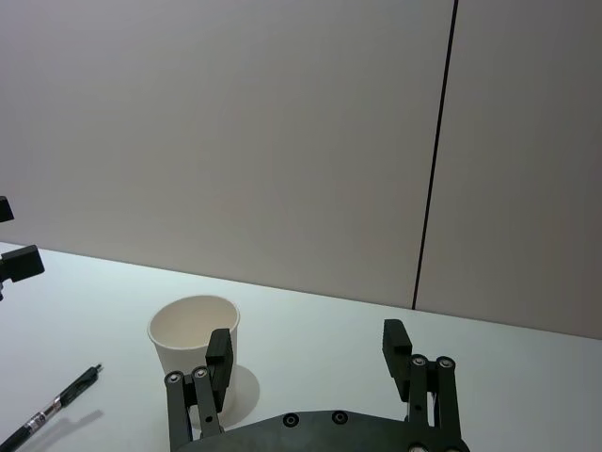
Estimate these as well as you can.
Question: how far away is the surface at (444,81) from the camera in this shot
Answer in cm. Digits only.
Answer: 42.9

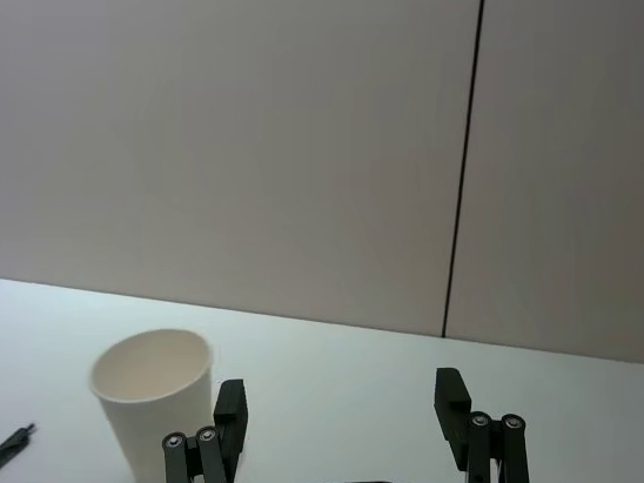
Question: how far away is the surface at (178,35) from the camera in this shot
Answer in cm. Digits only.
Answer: 50.3

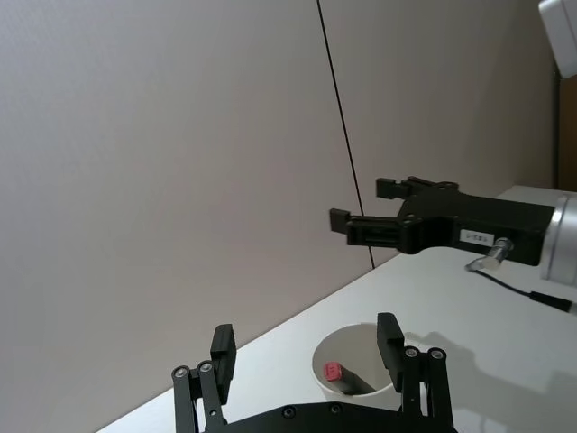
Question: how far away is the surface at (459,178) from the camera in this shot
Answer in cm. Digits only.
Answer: 69.7

